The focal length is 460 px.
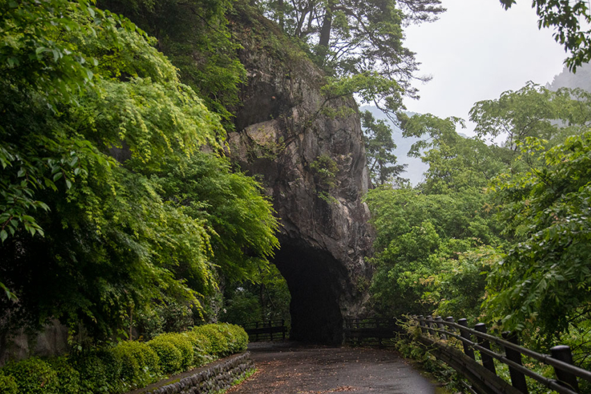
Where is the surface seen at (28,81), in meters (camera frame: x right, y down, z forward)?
(-2.54, -1.10, 4.36)

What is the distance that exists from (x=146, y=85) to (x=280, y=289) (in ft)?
107

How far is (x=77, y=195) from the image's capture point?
5114 mm

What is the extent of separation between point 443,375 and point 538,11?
7062 mm

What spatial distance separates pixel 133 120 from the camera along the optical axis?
5.60m

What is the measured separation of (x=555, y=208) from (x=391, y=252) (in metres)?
15.2

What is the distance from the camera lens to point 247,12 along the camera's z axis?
823 inches

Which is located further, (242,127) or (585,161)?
(242,127)

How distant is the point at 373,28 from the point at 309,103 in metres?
8.13

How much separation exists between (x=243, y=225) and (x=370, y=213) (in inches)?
564

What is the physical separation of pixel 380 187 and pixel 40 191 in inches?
868

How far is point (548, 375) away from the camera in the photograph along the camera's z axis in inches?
187

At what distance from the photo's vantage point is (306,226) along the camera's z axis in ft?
74.1

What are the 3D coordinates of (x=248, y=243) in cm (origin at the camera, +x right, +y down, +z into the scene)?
(-149, 147, 1462)

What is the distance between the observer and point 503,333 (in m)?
4.37

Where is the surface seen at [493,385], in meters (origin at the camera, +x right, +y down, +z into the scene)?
(2.10, 2.01, 4.97)

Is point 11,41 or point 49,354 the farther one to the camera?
point 49,354

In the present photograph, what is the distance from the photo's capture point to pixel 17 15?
390cm

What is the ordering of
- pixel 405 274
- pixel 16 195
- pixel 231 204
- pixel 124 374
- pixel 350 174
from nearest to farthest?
pixel 16 195
pixel 124 374
pixel 231 204
pixel 405 274
pixel 350 174

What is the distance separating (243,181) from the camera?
13914 millimetres

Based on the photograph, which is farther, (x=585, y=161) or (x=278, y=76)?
(x=278, y=76)

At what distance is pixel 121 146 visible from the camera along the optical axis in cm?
648

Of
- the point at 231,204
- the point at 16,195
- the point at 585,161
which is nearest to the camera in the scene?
the point at 16,195
